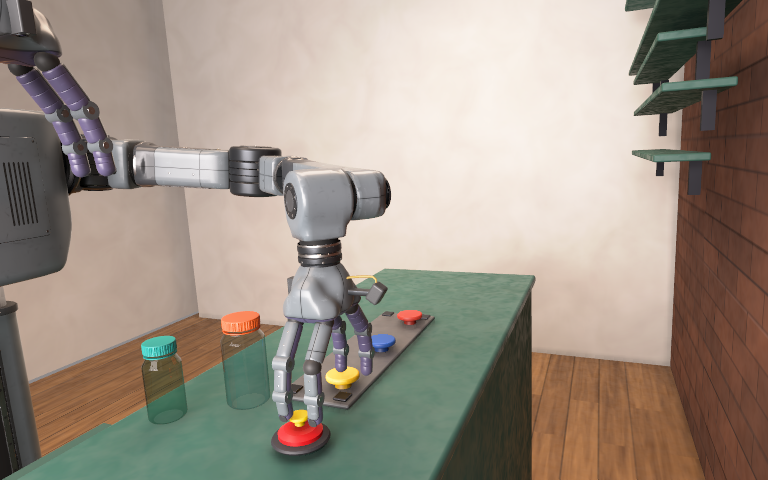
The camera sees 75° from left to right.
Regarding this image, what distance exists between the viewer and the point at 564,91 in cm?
289.0

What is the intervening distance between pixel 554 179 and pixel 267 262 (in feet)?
7.29

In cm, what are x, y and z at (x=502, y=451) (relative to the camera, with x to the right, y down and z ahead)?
(25.7, 45.8, 108.4)

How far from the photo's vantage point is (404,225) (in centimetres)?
342.7

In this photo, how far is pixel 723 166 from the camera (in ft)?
5.77

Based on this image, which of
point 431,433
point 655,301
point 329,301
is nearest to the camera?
point 329,301

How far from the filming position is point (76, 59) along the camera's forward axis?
3.43m

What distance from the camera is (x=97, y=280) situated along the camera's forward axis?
3.60 m

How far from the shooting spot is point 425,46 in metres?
3.16

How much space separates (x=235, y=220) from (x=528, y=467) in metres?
3.08

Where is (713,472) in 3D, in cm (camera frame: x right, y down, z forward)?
(119.1, 84.0, 180.8)

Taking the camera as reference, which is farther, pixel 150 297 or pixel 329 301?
pixel 150 297

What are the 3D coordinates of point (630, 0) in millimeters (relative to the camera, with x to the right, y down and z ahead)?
(1146, -1114, 2326)

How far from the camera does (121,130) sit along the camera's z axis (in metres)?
3.76

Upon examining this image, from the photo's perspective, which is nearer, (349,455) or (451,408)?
(349,455)

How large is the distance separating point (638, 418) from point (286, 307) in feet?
7.63

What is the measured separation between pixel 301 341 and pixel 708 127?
1150 mm

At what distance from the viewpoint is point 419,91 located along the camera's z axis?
3.22 meters

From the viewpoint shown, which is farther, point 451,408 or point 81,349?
point 81,349

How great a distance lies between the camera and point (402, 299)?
1326 mm

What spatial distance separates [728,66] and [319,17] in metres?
2.52

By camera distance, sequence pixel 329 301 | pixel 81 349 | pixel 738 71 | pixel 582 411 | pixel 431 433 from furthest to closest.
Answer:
pixel 81 349 > pixel 582 411 > pixel 738 71 > pixel 431 433 > pixel 329 301

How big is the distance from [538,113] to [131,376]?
9.829ft
